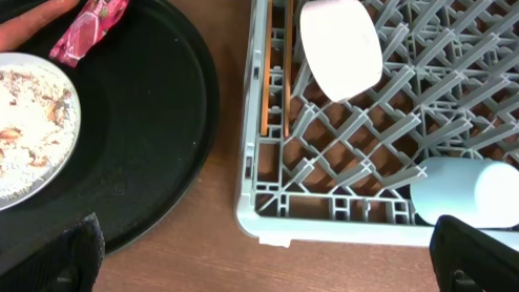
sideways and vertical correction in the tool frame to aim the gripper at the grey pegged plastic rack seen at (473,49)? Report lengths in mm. 264 to the right, 41 down
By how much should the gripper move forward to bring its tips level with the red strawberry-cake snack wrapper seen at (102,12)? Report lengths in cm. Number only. 37.4
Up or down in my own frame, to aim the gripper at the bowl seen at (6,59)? down
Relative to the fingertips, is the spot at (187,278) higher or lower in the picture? lower
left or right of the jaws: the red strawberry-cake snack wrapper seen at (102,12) left
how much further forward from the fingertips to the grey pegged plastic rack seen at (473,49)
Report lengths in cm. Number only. 34.7
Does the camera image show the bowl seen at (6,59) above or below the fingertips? above
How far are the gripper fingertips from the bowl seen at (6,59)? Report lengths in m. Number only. 0.446
